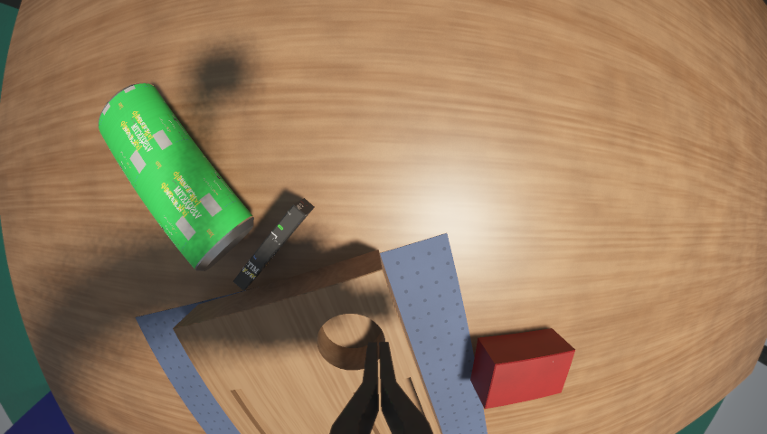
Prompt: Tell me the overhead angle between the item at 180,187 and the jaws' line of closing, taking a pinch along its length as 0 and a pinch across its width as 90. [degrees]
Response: 51

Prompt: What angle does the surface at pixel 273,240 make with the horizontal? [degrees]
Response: 0

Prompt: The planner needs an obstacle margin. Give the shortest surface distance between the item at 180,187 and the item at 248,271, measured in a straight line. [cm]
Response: 1.3

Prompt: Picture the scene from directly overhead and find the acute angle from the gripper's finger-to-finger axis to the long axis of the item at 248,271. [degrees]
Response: 47

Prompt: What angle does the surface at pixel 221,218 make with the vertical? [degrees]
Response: 44

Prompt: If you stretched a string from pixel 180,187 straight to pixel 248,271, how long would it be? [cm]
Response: 6.6

